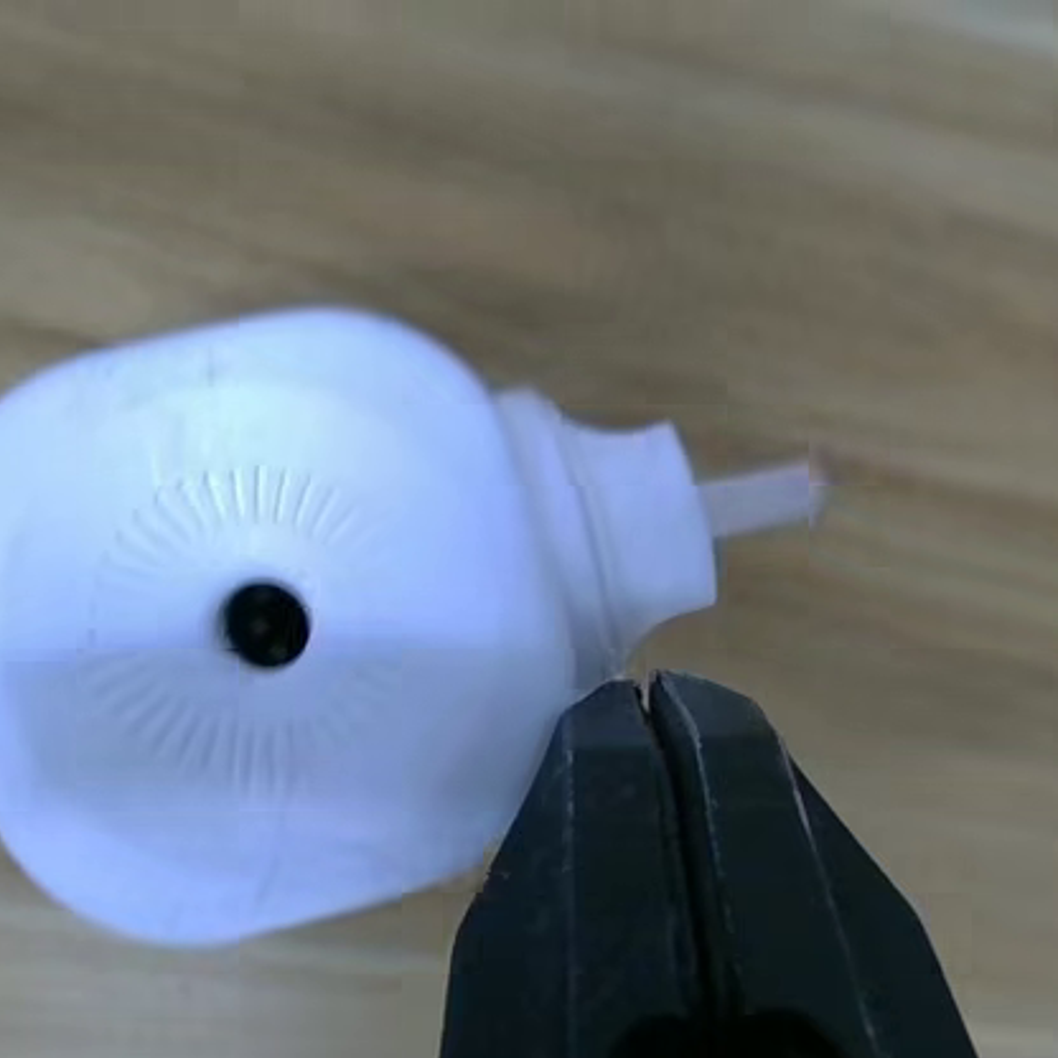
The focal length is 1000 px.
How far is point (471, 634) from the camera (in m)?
0.094
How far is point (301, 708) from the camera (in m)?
0.093
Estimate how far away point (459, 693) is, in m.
0.094
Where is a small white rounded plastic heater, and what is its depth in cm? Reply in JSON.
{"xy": [247, 624], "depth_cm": 9.5}
